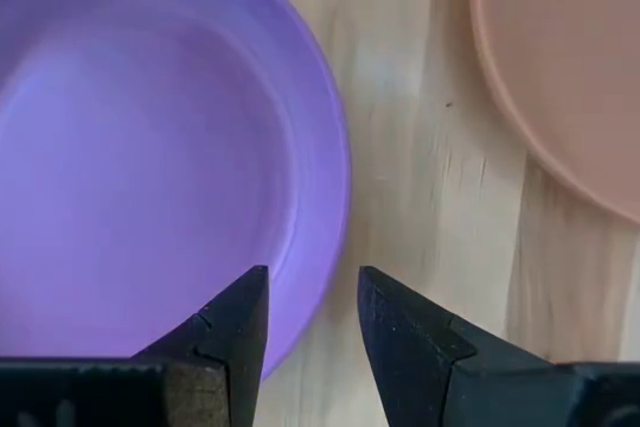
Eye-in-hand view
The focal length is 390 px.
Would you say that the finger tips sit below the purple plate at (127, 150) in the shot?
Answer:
Yes
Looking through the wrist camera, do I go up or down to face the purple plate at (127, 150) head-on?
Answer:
Up
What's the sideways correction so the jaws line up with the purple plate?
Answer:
0.076 m left
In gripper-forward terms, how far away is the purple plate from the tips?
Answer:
0.065 m
